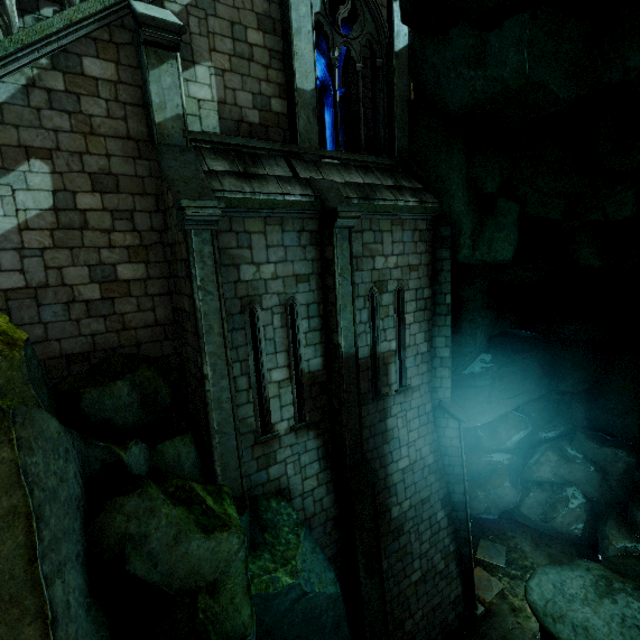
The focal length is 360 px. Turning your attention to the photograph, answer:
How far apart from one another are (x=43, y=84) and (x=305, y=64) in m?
5.20

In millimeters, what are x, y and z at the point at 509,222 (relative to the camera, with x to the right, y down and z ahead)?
(5249, -2687, 9692)

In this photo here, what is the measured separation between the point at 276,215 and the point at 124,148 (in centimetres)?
307

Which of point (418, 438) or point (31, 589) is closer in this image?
point (31, 589)

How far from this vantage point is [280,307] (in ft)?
26.5

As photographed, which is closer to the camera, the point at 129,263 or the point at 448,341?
the point at 129,263

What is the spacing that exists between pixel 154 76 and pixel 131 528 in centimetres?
746

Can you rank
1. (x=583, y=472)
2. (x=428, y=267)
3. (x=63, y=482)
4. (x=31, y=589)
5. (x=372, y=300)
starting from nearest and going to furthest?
(x=31, y=589) → (x=63, y=482) → (x=372, y=300) → (x=428, y=267) → (x=583, y=472)

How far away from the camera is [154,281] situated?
7.57 m

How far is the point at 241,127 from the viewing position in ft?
26.8

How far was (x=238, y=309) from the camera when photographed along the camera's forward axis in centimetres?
754

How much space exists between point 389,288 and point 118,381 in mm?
6680

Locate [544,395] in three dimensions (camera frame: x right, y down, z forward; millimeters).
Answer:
(10667, 3563, 16548)

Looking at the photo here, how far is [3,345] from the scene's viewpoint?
14.8 ft

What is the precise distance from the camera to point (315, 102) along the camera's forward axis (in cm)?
862

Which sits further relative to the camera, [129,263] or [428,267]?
[428,267]

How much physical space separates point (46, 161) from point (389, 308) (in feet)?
25.9

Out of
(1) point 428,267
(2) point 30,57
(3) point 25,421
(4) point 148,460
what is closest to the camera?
(3) point 25,421

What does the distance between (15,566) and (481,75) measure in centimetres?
973

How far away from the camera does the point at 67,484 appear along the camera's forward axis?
12.8 feet

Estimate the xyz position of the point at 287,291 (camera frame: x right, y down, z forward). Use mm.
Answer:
(-707, -629, 8118)

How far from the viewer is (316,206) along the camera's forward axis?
8.04 metres

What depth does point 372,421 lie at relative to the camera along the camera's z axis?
9994 millimetres
